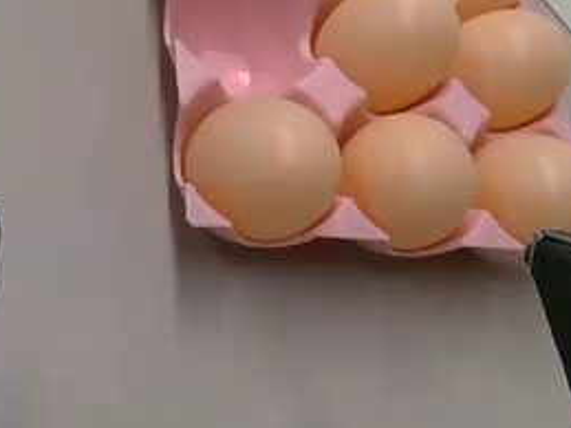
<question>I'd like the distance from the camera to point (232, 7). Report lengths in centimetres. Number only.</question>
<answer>27.2</answer>
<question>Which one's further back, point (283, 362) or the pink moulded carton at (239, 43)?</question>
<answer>pink moulded carton at (239, 43)</answer>
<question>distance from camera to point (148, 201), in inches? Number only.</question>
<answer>9.6</answer>
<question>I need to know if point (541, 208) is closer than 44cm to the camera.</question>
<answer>yes</answer>
